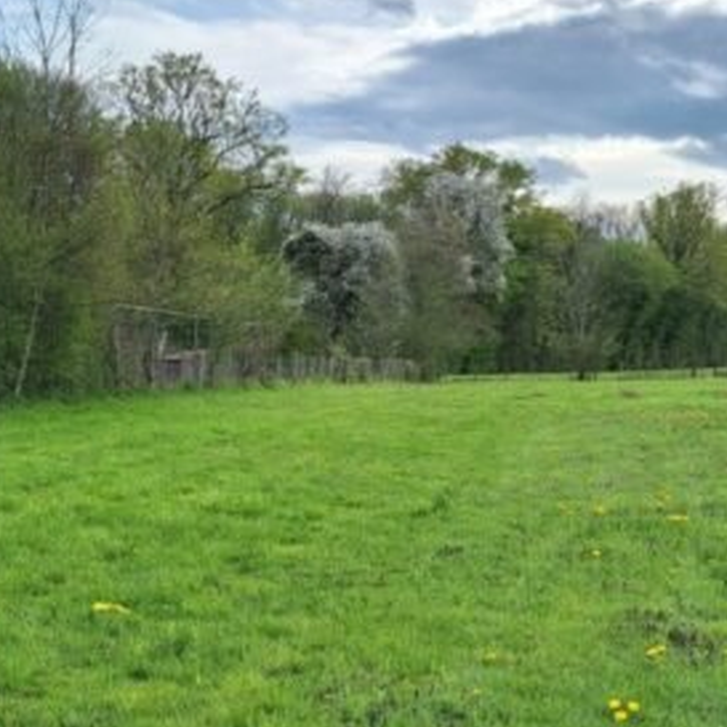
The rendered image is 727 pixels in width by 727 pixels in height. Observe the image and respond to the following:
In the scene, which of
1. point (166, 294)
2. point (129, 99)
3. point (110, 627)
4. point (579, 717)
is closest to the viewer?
point (579, 717)

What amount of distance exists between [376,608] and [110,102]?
20.0 m

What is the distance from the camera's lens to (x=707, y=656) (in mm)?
5909

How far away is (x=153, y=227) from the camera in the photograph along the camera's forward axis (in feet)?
97.5

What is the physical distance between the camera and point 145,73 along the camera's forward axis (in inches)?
1527

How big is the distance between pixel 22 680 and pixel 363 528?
4481mm

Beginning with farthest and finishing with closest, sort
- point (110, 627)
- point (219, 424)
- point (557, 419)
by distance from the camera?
point (557, 419) → point (219, 424) → point (110, 627)

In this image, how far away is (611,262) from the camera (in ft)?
228

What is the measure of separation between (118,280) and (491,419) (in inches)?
310

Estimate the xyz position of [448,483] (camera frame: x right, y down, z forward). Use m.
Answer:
(0.90, 1.27, 12.33)

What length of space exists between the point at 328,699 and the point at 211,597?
6.32 feet

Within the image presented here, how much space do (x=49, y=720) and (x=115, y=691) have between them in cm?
46

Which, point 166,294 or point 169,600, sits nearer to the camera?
point 169,600

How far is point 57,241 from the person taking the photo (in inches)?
839

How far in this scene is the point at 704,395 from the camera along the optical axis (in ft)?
111

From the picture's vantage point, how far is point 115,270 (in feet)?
75.7

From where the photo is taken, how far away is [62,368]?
22.3 meters

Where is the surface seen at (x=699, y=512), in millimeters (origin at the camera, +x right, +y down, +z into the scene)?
(3030, 1354, 10567)

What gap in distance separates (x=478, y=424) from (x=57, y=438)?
839cm

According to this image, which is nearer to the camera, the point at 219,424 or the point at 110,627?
the point at 110,627

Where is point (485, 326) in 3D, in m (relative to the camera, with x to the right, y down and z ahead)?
(6.28, -1.82, 61.10)

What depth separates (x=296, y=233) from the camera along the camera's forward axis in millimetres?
54946
